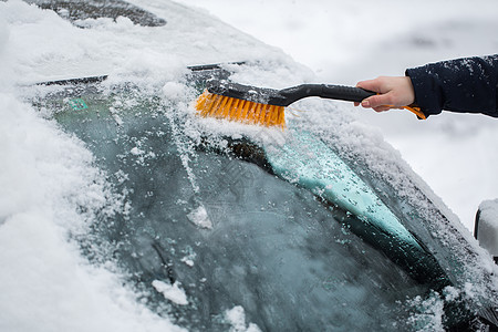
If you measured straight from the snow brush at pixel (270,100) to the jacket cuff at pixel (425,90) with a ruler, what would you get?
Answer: About 27.9 cm
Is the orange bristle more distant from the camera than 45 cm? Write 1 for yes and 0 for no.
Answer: 1
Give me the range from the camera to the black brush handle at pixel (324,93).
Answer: About 97.4 cm
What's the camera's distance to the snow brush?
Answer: About 98.0 cm
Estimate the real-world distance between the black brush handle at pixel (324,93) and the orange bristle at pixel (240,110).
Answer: About 14.9 cm
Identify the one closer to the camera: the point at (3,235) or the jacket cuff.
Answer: The point at (3,235)
